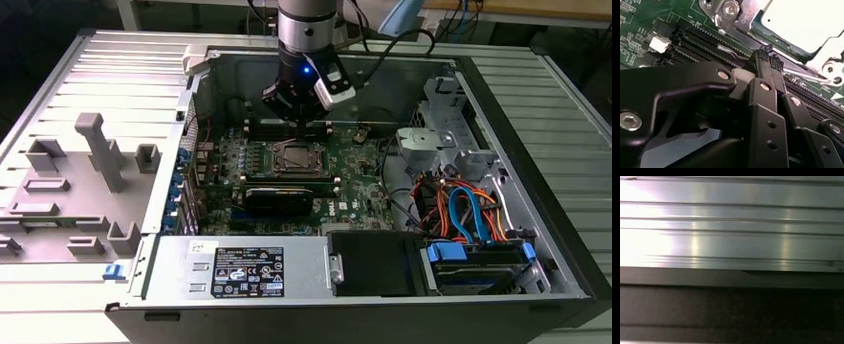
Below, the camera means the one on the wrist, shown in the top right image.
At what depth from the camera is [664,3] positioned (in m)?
0.16

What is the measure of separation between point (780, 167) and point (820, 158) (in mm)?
18

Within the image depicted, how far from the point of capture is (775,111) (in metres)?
0.11

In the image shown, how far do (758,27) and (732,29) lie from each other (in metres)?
0.01

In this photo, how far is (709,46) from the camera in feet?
0.55

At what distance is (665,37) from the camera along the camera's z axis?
0.15 m

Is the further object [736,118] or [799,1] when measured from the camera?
[799,1]

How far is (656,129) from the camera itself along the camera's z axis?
95mm

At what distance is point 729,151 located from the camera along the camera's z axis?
86 millimetres

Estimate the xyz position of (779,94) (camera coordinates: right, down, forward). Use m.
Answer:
(0.022, 0.005, 0.130)

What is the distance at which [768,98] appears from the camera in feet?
0.38

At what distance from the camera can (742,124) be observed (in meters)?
0.10

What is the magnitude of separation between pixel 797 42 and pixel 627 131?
0.372 feet

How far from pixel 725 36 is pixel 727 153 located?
9.5 cm

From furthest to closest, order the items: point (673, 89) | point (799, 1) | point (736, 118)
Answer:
point (799, 1) → point (736, 118) → point (673, 89)

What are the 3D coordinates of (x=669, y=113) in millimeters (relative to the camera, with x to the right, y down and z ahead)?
(-21, 10, 95)

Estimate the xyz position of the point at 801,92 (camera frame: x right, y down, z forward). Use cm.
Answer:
(4.5, 0.5, 18.0)

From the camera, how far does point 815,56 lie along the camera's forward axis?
0.16 metres

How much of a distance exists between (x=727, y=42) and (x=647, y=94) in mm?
91

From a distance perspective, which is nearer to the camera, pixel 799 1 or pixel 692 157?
pixel 692 157

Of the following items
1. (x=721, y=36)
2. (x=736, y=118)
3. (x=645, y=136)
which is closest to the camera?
(x=645, y=136)

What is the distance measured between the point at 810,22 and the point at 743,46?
1.63 inches

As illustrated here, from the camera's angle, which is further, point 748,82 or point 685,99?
point 748,82
